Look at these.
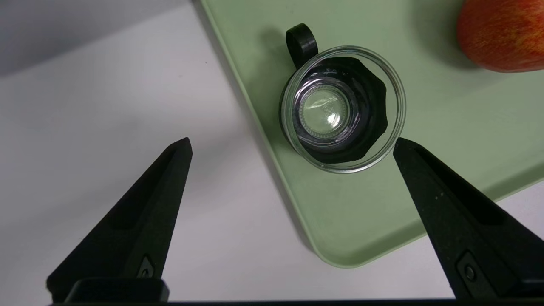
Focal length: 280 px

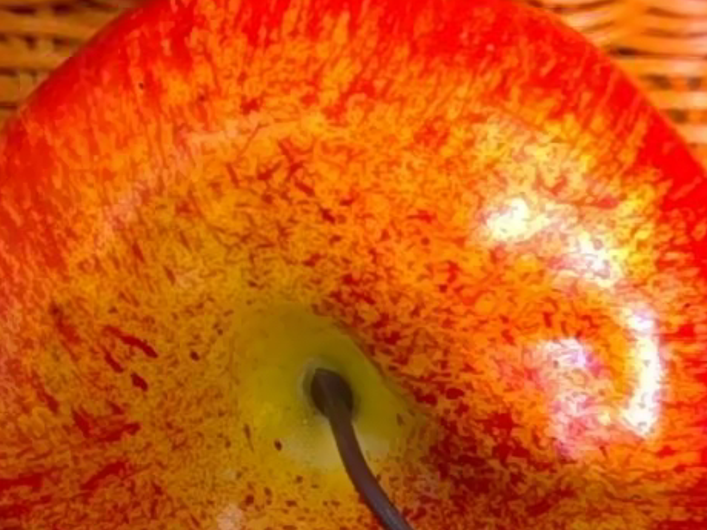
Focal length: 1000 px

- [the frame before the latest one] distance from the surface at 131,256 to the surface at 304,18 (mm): 195
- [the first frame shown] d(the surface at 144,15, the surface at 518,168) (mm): 329
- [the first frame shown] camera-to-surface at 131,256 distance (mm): 67
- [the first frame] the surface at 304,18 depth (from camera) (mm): 204
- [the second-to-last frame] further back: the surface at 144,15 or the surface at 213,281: surface at 213,281
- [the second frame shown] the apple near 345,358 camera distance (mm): 76
